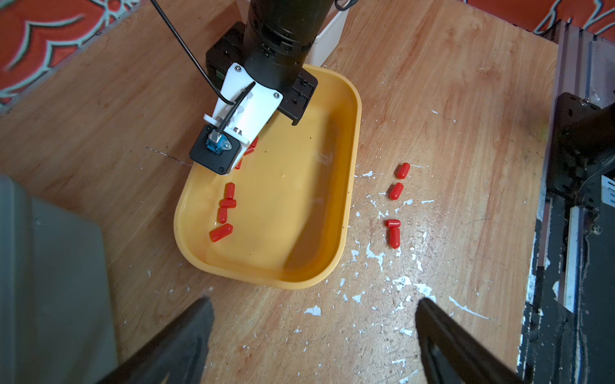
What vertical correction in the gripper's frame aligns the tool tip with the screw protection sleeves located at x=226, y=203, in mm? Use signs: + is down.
51
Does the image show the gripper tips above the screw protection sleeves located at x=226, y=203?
no
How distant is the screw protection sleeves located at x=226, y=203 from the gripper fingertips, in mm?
205
